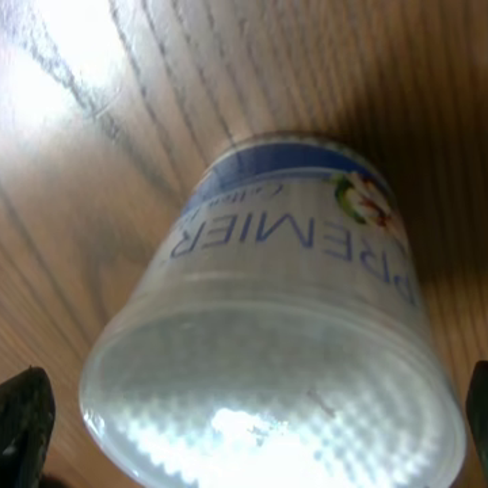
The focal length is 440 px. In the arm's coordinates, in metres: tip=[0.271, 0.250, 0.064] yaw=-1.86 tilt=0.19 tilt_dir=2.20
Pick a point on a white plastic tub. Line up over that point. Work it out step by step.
White plastic tub: at (263, 378)
Going straight down, the gripper lands at: (251, 403)
Offset right in the picture ≈ 0.002 m
Offset up in the picture ≈ 0.016 m
Picture right, in the arm's axes = (cos(yaw), sin(yaw)) = (cos(-1.86), sin(-1.86)) = (-0.285, -0.958)
Picture up, in the arm's axes = (-sin(yaw), cos(yaw)) = (0.958, -0.285)
Move = offset right · picture right + offset up · picture up = 0.002 · (-0.285, -0.958) + 0.016 · (0.958, -0.285) = (0.015, -0.006) m
Target = tip + move = (0.271, 0.250) + (0.015, -0.006) = (0.286, 0.244) m
Distance to move = √(0.015² + (-0.006)²) = 0.016 m
Already lined up (within 0.02 m)? 0.016 < 0.02, so yes
